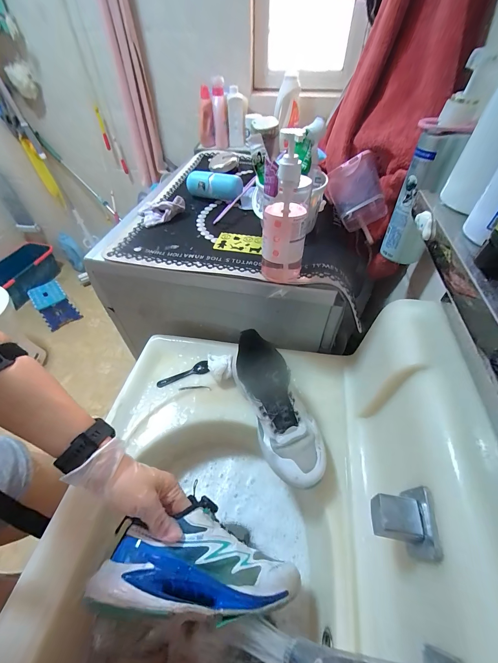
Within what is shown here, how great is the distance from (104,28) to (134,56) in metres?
0.14

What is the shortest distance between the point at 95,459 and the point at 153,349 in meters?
0.30

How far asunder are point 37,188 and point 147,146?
32.36 inches

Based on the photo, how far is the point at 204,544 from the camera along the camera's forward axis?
31.4cm

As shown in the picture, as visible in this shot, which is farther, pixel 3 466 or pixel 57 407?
pixel 3 466

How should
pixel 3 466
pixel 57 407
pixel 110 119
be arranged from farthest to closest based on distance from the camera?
pixel 110 119, pixel 3 466, pixel 57 407

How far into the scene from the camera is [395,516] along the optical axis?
0.872 feet

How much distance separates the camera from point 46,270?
1955 millimetres

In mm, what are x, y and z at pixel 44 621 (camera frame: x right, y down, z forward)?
(-239, 339, 315)

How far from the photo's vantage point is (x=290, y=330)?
0.54m

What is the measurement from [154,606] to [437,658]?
0.25 meters

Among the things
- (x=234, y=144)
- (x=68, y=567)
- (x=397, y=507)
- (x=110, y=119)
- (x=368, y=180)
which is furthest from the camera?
(x=110, y=119)

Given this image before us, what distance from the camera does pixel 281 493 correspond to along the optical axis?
0.48 meters

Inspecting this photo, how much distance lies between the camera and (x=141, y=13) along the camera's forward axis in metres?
1.26

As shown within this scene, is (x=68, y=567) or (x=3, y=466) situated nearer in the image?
(x=68, y=567)

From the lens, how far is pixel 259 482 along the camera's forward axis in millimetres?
490

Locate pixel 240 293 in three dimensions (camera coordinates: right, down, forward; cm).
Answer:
(-1.6, -7.1, 49.7)

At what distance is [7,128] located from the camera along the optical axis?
150.8 cm

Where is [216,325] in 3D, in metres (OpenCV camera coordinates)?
(-0.068, -0.014, 0.571)

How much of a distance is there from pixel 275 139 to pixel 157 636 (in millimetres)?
1034

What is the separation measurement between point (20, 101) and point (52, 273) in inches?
39.48

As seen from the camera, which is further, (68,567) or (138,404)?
(138,404)

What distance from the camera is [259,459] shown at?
51.0 centimetres
